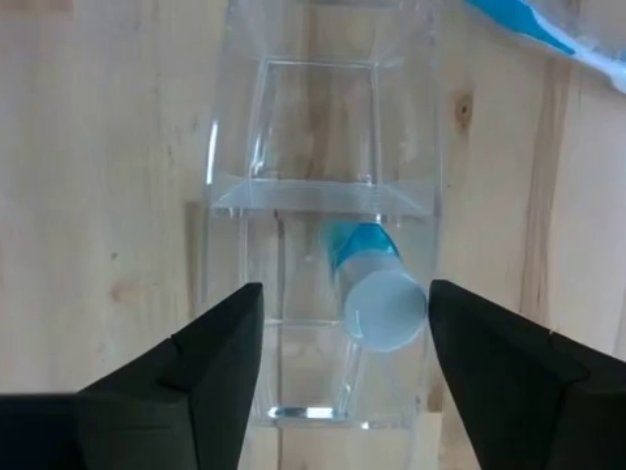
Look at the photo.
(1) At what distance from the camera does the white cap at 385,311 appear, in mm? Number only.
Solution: 108
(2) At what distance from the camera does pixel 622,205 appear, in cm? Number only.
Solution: 20.4
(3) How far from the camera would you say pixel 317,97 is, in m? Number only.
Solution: 0.189
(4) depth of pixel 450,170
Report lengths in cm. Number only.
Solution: 19.8
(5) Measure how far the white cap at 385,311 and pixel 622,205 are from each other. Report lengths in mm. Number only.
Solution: 167
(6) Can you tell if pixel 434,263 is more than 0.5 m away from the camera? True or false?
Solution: false
